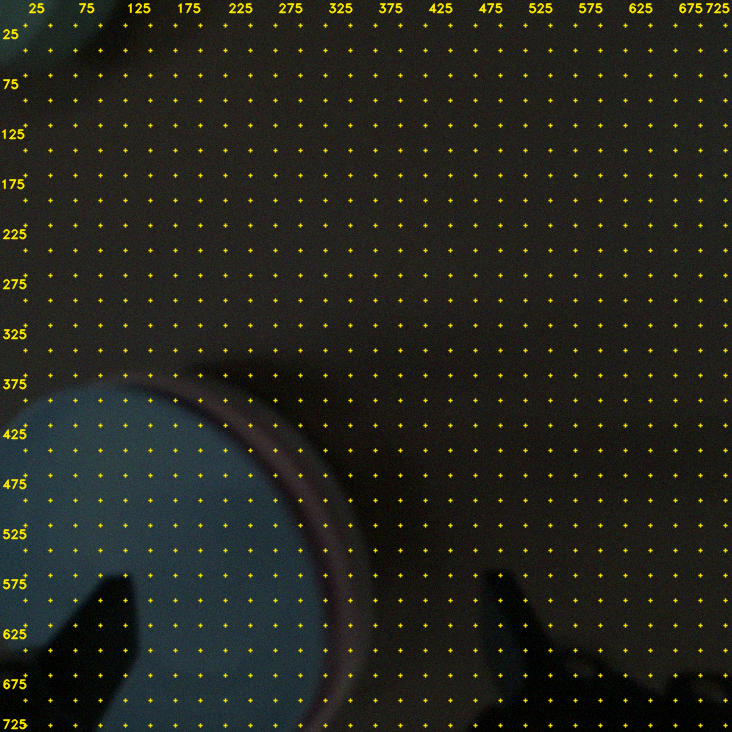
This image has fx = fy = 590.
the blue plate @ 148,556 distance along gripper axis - 4.8 inches
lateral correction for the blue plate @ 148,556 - left: 3.4 inches
